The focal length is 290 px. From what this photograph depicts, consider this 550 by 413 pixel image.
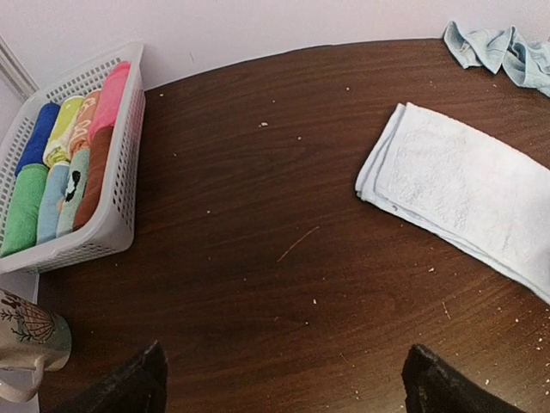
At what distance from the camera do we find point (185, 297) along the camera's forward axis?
10.86 inches

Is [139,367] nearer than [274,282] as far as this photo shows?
Yes

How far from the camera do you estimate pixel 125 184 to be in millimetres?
290

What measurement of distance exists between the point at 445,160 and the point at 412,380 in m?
0.29

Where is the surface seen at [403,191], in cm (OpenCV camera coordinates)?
(12.7, -2.5, 28.7)

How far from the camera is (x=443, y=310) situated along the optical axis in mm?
240

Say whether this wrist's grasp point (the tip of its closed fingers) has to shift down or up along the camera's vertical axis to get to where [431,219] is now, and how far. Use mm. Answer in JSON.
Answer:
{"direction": "up", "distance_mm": 48}

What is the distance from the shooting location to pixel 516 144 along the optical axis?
0.32 meters

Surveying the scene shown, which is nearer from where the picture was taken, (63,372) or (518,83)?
(63,372)

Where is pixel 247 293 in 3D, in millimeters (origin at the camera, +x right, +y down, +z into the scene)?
(-34, 76, 272)

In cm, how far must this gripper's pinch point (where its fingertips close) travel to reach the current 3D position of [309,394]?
16.8

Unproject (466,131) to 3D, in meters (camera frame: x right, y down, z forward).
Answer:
(0.242, -0.111, 0.318)

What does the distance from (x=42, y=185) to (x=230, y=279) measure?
30.3 centimetres

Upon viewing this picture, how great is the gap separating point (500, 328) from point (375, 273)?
0.492ft

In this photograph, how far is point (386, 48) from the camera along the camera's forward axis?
1.454ft

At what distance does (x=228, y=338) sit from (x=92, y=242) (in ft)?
0.53

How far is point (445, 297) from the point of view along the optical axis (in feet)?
0.81

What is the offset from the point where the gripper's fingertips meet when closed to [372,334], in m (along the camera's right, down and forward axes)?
(0.081, 0.055, 0.148)

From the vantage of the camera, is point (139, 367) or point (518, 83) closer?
point (139, 367)

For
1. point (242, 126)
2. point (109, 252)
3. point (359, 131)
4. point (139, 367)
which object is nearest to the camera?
point (139, 367)

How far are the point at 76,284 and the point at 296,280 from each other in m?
0.28

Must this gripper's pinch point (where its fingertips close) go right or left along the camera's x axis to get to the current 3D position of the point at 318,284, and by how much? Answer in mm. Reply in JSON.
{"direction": "right", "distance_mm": 33}

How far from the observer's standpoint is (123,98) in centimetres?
28.1

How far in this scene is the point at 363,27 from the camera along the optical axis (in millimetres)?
434

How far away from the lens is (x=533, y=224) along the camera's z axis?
0.824 feet

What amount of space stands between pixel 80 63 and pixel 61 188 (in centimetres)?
24.4

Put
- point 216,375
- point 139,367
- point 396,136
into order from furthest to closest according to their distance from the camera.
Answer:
point 396,136 → point 216,375 → point 139,367
